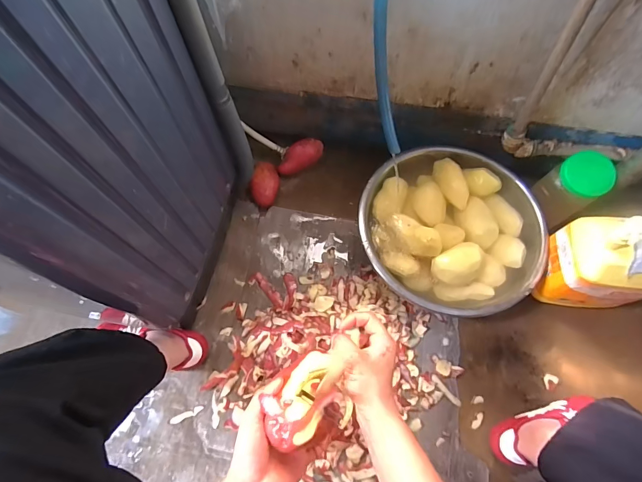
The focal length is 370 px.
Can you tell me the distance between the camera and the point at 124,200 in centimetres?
44.5

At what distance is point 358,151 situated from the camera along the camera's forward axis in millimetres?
923

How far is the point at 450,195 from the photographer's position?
2.691 feet

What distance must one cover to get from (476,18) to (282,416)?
647mm

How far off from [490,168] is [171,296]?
2.359ft

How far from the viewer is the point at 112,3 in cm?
36.7

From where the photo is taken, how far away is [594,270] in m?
0.67

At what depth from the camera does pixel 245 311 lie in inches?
32.18

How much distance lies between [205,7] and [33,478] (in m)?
0.62

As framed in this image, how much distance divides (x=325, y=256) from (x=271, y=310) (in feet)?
0.59

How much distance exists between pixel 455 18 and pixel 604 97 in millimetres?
325

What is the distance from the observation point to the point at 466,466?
28.26 inches

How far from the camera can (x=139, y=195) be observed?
468 millimetres

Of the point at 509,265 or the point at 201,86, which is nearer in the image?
the point at 201,86

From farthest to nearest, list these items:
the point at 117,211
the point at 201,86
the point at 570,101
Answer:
the point at 570,101 → the point at 201,86 → the point at 117,211

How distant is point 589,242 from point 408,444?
0.55 metres

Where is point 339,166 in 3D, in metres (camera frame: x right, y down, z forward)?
(0.046, -0.190, 0.934)

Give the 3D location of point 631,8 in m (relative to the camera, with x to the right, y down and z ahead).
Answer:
(0.446, -0.335, 0.535)

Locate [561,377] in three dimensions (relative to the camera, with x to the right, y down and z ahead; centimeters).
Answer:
(50.9, 28.9, 78.8)

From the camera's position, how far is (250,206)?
90.6 cm

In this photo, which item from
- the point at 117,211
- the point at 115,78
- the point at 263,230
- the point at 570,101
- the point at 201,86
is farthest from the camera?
the point at 263,230

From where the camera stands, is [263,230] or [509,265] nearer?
[509,265]

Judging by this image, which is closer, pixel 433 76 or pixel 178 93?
pixel 178 93
